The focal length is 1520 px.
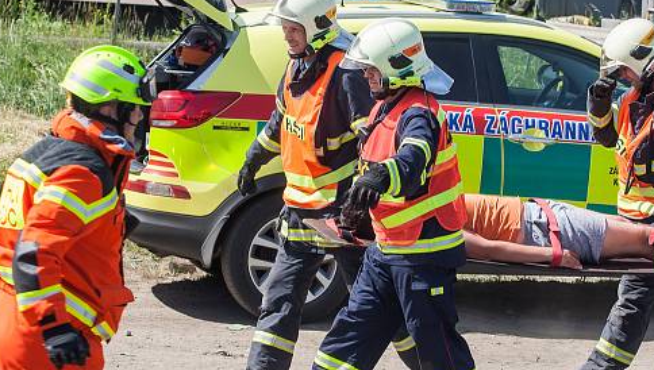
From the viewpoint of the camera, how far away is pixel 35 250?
195 inches

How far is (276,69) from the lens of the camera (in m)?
9.00

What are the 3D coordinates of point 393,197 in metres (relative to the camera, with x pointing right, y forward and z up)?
(0.29, 6.64, -0.06)

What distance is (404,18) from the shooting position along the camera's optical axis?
9271 mm

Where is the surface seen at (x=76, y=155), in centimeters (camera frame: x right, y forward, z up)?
(-84, 512, 10)

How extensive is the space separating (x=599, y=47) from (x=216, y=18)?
2.41 m

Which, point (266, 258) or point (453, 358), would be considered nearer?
point (453, 358)

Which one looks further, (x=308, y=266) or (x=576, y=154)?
(x=576, y=154)

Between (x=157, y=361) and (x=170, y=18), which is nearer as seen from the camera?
(x=157, y=361)

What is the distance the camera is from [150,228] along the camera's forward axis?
29.6 feet

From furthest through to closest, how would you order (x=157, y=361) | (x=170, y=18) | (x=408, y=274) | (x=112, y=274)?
1. (x=170, y=18)
2. (x=157, y=361)
3. (x=408, y=274)
4. (x=112, y=274)

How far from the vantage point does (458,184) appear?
22.5 ft

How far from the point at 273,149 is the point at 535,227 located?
1625 mm

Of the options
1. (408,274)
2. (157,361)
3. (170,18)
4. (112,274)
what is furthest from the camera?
(170,18)

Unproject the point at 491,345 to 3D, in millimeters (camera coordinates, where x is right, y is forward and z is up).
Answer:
(990, 9113, -965)

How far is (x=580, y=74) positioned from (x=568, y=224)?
4.46 ft

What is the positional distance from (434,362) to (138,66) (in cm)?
219

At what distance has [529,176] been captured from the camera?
30.0 ft

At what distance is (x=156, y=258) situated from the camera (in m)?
10.7

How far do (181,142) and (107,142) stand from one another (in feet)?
12.1

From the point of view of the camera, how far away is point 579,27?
22.0 meters

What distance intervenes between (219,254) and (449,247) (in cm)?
270

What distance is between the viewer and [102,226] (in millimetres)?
5142
